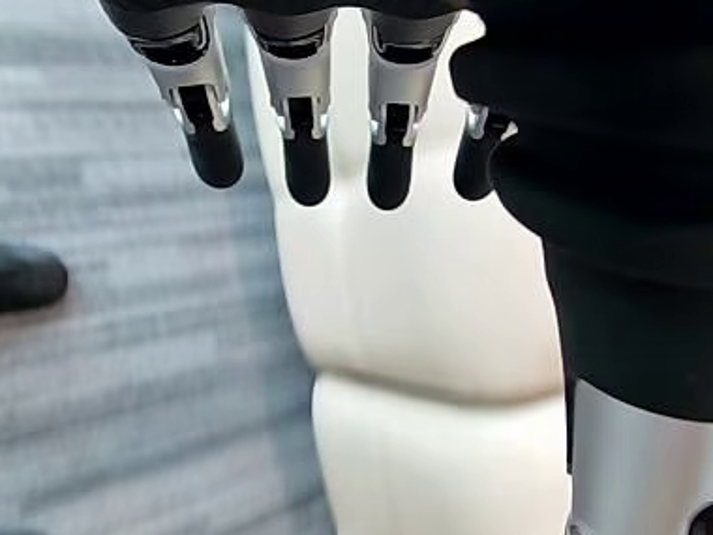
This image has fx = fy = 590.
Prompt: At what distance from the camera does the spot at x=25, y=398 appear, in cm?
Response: 57.7 centimetres

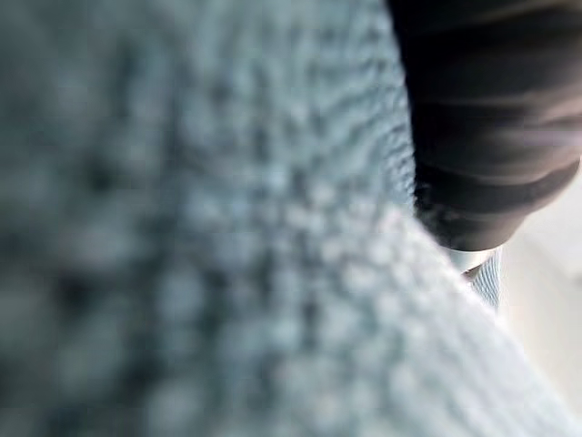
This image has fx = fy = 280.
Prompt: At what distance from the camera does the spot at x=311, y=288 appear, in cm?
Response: 3.5 centimetres

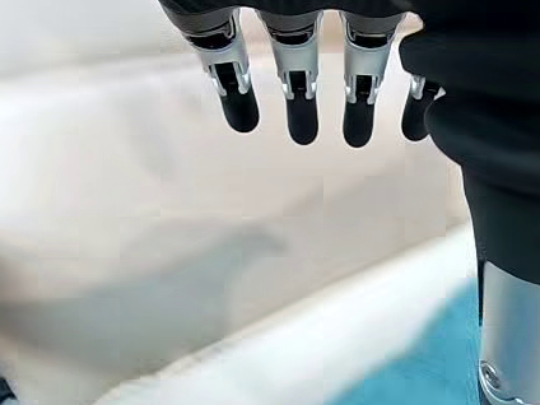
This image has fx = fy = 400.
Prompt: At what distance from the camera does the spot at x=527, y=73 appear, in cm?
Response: 4.3 centimetres

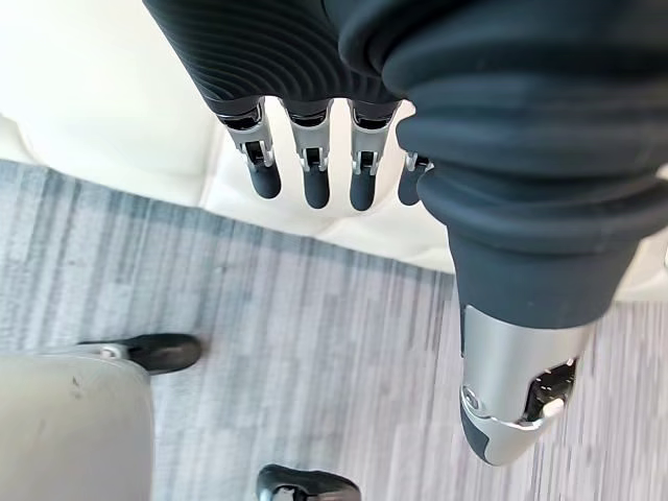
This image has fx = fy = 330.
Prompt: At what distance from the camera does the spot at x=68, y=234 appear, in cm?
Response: 50.4 centimetres

